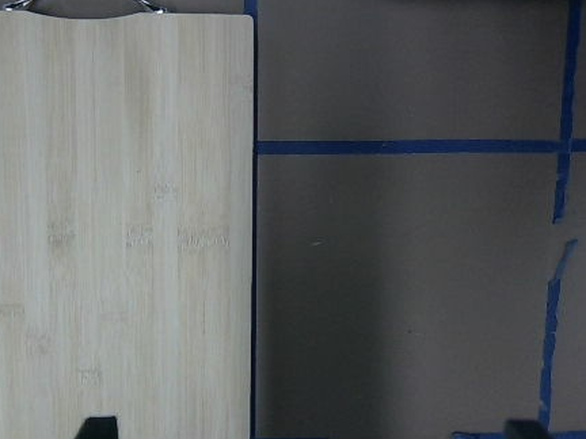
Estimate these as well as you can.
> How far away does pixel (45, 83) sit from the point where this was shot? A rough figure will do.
Around 17 inches.
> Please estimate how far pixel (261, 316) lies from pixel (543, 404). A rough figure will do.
Roughly 10 inches.
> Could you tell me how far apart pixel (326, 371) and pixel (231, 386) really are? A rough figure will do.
Straight line: 3 inches.
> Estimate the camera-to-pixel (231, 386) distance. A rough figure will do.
It's roughly 19 inches from the lens.
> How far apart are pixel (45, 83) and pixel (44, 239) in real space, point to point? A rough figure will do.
Best guess: 4 inches.
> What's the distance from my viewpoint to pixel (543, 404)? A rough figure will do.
Close to 21 inches.
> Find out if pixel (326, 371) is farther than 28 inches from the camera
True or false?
False.
